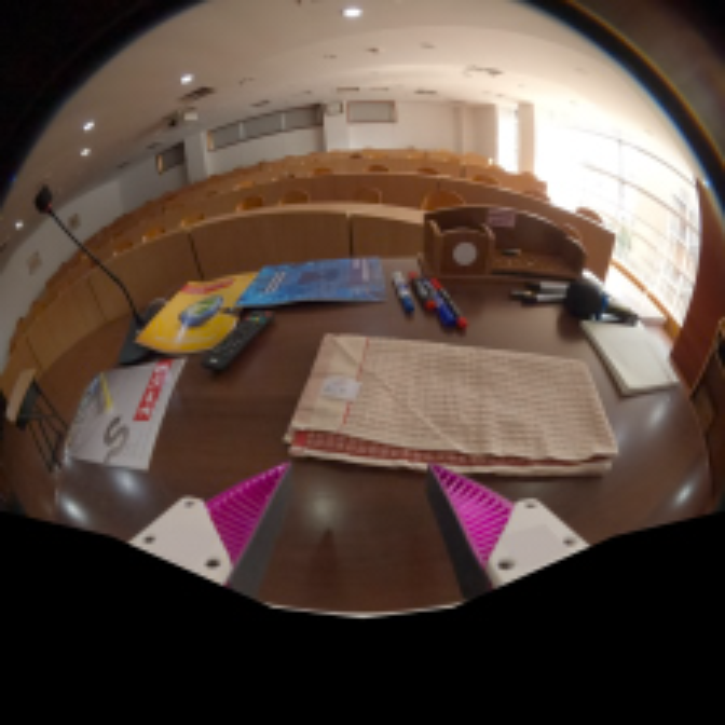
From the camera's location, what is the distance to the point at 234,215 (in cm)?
213.0

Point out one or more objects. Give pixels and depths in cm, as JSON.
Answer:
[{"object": "checked towel", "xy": [454, 402], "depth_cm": 29.9}, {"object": "dark table", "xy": [357, 577], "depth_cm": 18.2}]

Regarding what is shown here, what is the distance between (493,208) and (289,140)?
273.78 inches

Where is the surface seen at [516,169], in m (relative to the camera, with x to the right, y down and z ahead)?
(3.196, -3.988, 4.179)

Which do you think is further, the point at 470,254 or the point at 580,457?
the point at 470,254

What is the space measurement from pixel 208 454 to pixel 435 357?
0.983ft

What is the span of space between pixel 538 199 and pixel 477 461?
2656mm

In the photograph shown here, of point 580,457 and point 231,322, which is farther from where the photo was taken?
point 231,322

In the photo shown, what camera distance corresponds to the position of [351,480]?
0.831 ft

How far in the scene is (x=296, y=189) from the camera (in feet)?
9.07

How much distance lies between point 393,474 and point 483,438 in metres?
0.10

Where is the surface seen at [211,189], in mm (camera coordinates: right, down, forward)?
(-2529, -2886, 3573)

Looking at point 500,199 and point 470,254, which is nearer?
point 470,254

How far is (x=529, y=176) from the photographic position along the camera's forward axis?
2.65 m

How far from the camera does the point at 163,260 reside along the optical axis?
2135mm

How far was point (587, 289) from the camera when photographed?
409mm

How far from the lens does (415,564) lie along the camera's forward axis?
0.617ft

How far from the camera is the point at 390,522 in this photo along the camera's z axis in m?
0.22
